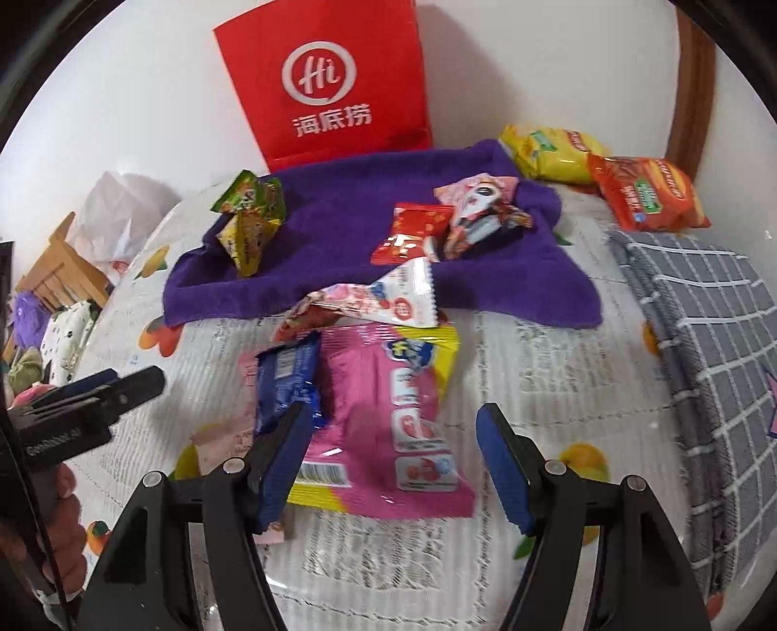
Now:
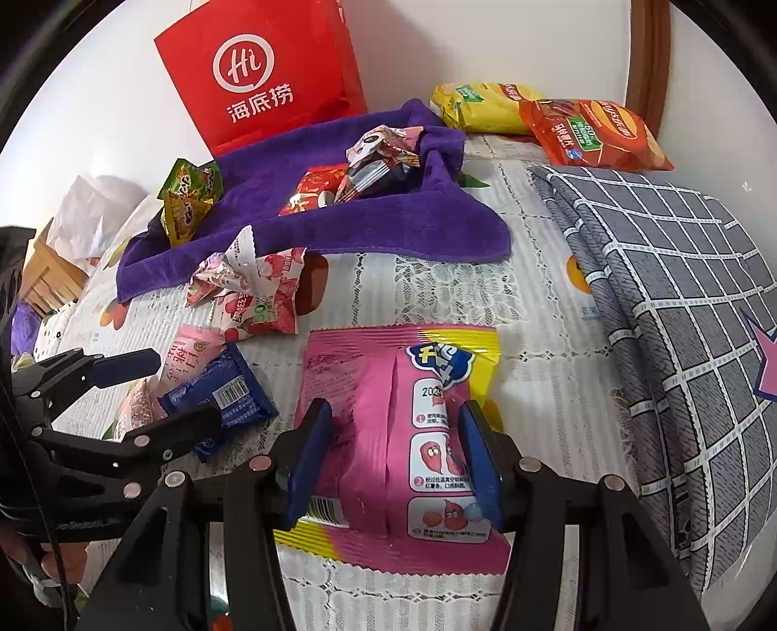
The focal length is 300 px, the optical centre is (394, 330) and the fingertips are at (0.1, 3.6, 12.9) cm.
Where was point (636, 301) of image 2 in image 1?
[697, 369]
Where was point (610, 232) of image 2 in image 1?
[682, 308]
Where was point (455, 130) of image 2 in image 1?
[540, 184]
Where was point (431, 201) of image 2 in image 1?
[545, 267]
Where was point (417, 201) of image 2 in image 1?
[534, 266]
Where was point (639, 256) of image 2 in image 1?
[699, 329]
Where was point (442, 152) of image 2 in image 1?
[541, 210]
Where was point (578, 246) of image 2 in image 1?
[653, 315]
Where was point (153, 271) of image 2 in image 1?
[219, 298]
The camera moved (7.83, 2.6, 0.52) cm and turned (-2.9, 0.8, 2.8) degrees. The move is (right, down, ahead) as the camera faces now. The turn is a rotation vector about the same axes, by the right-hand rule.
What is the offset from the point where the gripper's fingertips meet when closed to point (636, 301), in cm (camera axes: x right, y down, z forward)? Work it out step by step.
In image 1: (697, 369)
Lens distortion: too large to triangulate
Depth ≈ 12.0 cm
Right of the camera ≈ 12.8 cm
Down from the camera ≈ -1.5 cm
Offset = (right, down, depth) - fingertips = (12.8, -1.5, 12.0) - (0.1, 3.6, 12.9) = (12.7, -5.1, -0.9) cm
Would the fingertips close on that exact spot? no
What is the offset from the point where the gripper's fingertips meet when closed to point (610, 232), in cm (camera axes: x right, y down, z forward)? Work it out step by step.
In image 1: (682, 308)
Lens distortion: too large to triangulate
Depth ≈ 14.2 cm
Right of the camera ≈ 13.3 cm
Down from the camera ≈ -6.1 cm
Offset = (right, down, depth) - fingertips = (13.3, -6.1, 14.2) - (0.1, 3.6, 12.9) = (13.2, -9.7, 1.3) cm
Would the fingertips close on that exact spot? no
